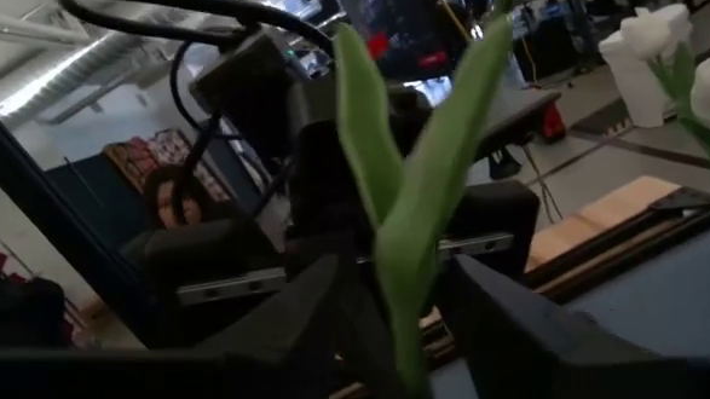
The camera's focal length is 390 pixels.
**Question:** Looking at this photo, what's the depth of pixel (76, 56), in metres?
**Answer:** 3.965 metres.

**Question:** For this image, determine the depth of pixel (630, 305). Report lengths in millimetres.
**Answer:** 473 millimetres.

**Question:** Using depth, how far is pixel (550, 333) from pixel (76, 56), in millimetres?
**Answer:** 5031 millimetres.

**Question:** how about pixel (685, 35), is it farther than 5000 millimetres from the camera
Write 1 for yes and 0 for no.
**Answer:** 0

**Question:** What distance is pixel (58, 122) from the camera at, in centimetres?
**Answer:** 427.3 centimetres.

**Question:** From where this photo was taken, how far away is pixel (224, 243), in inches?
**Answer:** 7.0 inches.

